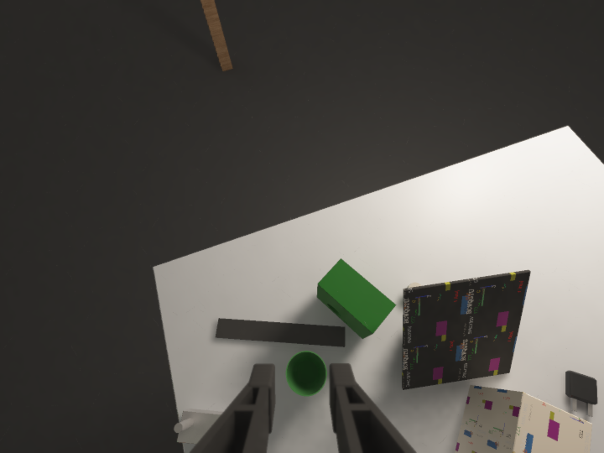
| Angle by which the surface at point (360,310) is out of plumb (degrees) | 90 |
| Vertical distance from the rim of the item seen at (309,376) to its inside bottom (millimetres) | 76 |
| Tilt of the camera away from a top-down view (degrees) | 24 |
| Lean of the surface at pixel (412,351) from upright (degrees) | 42 |
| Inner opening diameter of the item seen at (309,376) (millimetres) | 56 |
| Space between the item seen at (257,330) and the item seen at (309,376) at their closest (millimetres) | 21 |
